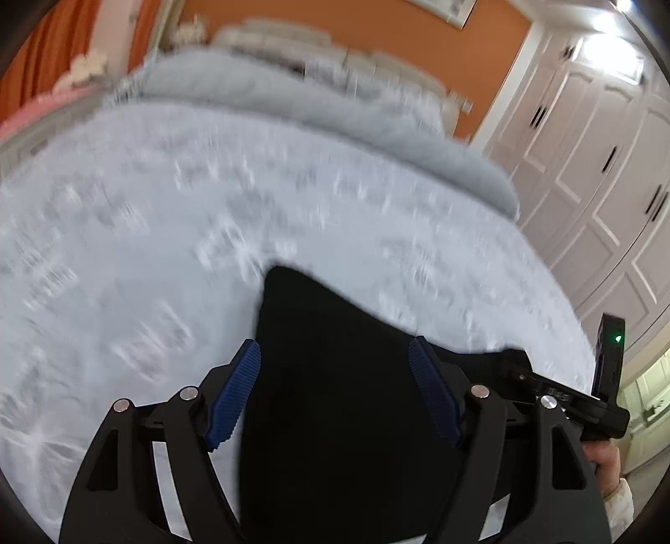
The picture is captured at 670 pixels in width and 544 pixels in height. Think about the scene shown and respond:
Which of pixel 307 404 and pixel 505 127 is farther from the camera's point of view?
pixel 505 127

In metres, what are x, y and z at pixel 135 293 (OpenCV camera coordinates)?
(-0.196, 0.021, 0.201)

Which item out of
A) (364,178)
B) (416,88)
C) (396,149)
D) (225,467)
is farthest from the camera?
(416,88)

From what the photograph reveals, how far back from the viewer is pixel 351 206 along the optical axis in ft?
1.509

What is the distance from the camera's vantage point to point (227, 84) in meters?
0.663

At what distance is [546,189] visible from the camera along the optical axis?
1.272 metres

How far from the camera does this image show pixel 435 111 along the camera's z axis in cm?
129.0

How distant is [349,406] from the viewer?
0.197m

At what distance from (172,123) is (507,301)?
0.910m

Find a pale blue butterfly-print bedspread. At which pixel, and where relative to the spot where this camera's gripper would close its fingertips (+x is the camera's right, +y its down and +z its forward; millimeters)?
(168, 234), offset (-200, -80, 135)

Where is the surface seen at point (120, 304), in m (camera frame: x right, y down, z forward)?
(-0.205, 0.031, 0.186)

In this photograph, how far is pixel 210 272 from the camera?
255 mm

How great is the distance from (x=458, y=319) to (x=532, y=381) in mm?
170

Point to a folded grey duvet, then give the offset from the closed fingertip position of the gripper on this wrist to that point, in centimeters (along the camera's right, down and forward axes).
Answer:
(318, 96), offset (-4.9, -64.2, 61.6)

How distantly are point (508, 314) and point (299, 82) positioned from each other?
98.6 centimetres

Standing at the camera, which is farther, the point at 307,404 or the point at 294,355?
the point at 294,355

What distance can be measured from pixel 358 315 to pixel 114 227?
0.325 metres

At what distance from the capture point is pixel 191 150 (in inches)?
16.81

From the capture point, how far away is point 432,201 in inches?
25.86
